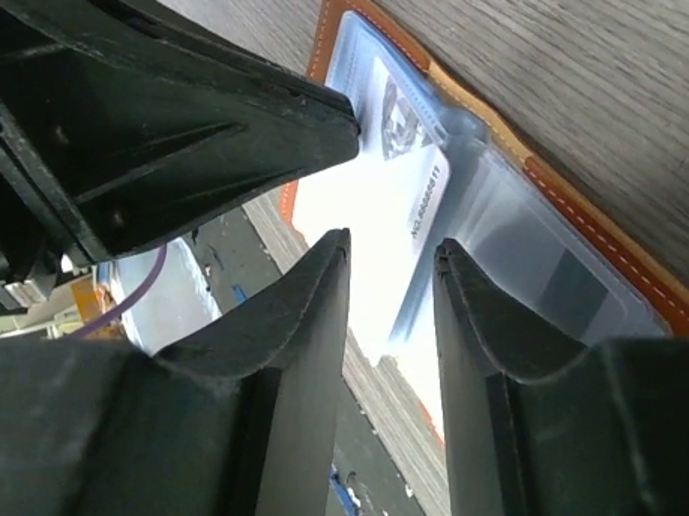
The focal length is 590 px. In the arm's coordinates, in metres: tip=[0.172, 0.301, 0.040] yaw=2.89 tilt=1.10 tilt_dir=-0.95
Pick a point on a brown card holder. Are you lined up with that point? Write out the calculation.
Brown card holder: pixel (683, 311)
Going straight down, the gripper lands at: (468, 227)
Error right in the image ≈ 0.064 m
Error up in the image ≈ 0.003 m
Image right, in the arm's axes = (cos(yaw), sin(yaw)) = (cos(2.89), sin(2.89)) = (-0.969, 0.249)
Image up, in the arm's axes = (-sin(yaw), cos(yaw)) = (-0.249, -0.969)
Move = error right · image right + error up · image up = 0.064 · (-0.969, 0.249) + 0.003 · (-0.249, -0.969) = (-0.063, 0.013) m
New position = tip + move = (0.172, 0.301) + (-0.063, 0.013) = (0.109, 0.314) m
Length of the move = √((-0.063)² + 0.013²) = 0.064 m
Lined up (within 0.02 m)? 0.064 ≥ 0.02, so no
